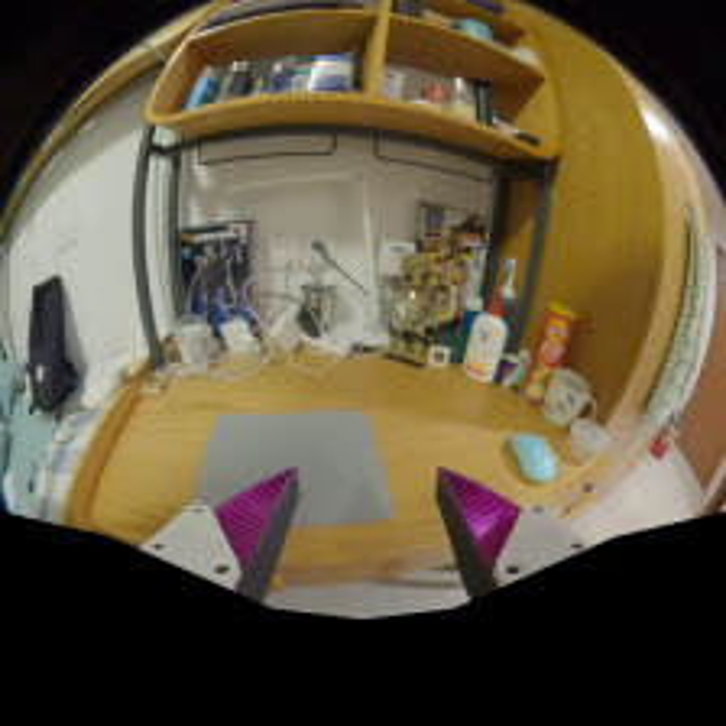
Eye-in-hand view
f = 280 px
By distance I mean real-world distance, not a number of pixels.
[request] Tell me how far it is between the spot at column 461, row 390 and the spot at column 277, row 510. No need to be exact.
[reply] 21 inches
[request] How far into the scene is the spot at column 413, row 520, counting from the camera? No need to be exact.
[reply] 12 inches
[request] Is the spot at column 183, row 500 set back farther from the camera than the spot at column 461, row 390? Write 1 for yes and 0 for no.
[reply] 0
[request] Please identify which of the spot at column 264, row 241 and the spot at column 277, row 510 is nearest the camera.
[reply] The spot at column 277, row 510
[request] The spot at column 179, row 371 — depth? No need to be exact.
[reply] 21 inches
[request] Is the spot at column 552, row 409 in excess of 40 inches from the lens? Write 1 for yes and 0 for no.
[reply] 0
